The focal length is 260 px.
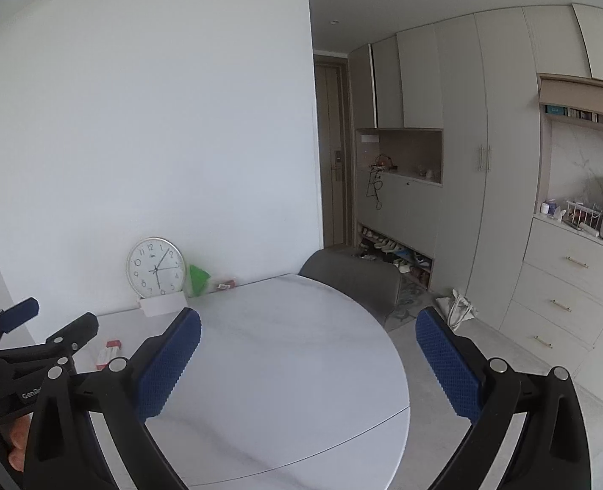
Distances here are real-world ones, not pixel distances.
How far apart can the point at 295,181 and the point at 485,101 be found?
1.393 m

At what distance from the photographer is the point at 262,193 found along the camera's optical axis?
3.393 feet

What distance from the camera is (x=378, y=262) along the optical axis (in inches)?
41.54

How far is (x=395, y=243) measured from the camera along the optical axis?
100.76 inches

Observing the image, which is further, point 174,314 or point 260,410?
point 174,314

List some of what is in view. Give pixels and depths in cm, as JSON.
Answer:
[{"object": "grey chair", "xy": [351, 280], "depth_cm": 105.8}, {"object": "small red-and-white packet", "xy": [111, 350], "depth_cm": 67.8}, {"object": "green wrapper", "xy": [198, 279], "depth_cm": 99.0}, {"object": "shoe shelf", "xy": [393, 250], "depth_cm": 254.2}, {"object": "round wall clock", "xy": [156, 268], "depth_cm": 91.0}, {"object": "small red wrapper", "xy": [226, 285], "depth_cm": 107.8}]

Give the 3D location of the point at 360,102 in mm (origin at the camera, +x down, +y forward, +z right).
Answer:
(-1481, 2388, 613)

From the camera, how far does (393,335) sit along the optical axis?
173.9 cm

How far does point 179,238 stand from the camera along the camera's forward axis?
95.0cm

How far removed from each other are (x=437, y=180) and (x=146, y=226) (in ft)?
6.752

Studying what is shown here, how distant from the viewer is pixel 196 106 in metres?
0.809

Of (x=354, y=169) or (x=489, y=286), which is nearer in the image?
(x=489, y=286)

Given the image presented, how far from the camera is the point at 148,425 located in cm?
46.4

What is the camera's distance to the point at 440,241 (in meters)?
1.922

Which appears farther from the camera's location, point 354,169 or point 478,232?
point 354,169

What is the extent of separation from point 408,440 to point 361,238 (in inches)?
92.02

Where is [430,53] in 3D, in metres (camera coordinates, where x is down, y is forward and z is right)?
(-1.462, 1.419, 0.981)

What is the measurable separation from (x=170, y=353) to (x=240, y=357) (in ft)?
2.359
